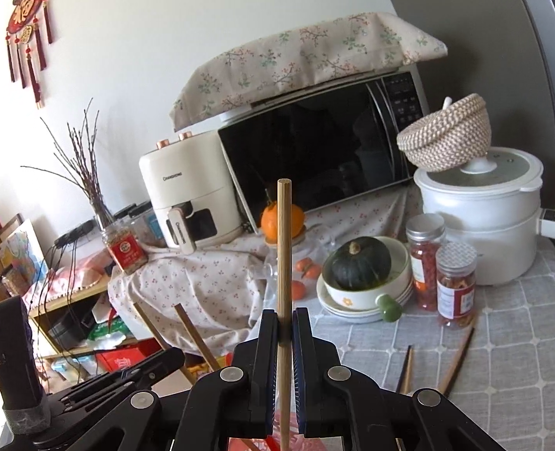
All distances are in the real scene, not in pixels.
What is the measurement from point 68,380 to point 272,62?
1404mm

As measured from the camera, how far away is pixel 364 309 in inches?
16.28

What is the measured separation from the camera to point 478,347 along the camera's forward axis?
0.295 metres

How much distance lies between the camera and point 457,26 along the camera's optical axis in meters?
0.467

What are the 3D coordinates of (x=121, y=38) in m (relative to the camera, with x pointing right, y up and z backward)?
(-0.565, 0.681, -0.754)

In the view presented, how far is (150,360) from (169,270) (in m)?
0.564

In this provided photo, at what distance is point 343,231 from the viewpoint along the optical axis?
69.8 centimetres

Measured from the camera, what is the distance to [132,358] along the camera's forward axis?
0.911m

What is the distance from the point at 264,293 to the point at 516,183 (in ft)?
1.935

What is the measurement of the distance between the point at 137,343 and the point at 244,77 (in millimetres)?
952

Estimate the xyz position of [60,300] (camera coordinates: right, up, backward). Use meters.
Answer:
(-0.788, -0.258, -0.787)

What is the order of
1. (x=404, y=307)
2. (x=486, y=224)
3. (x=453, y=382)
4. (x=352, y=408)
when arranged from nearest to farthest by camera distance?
(x=352, y=408)
(x=453, y=382)
(x=486, y=224)
(x=404, y=307)

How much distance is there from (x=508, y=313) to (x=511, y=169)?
22.6 centimetres

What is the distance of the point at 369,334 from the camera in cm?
40.7

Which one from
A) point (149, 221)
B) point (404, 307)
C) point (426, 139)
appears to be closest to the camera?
point (426, 139)

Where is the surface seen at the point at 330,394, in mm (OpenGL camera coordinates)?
(15, -49, -72)

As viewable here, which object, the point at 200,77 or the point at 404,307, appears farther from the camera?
the point at 200,77

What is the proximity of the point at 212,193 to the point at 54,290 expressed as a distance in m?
0.757

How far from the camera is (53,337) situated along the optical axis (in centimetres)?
79.8

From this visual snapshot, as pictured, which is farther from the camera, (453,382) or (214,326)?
(214,326)

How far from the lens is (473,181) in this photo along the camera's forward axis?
0.352 m

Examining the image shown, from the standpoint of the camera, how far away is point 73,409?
115 millimetres

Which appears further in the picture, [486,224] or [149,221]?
[149,221]
